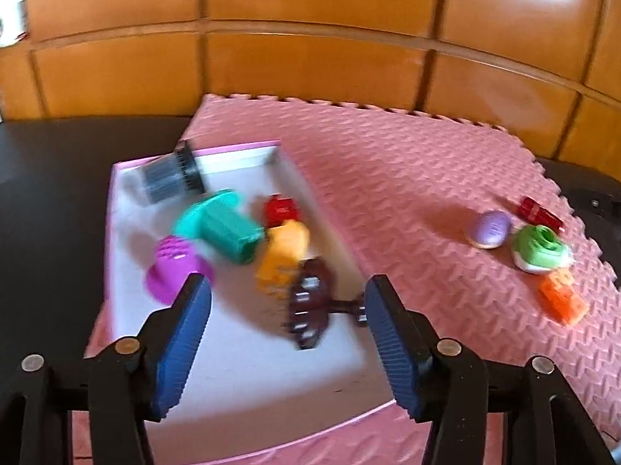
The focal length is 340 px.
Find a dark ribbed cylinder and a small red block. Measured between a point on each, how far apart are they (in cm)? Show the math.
Dark ribbed cylinder: at (171, 173), depth ≈ 30.4 cm
Small red block: at (281, 209), depth ≈ 30.9 cm
Offset in the image plane ≈ 10.8 cm
Depth offset = 30.9 − 30.4 = 0.5 cm
Total distance = √(offset in the image plane² + depth offset²) = √(10.8² + 0.5²) = 10.8 cm
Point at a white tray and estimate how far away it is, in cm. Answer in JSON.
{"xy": [235, 379], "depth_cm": 19.7}
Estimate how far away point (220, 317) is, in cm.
23.4
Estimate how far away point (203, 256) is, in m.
0.270
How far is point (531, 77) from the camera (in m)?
0.495
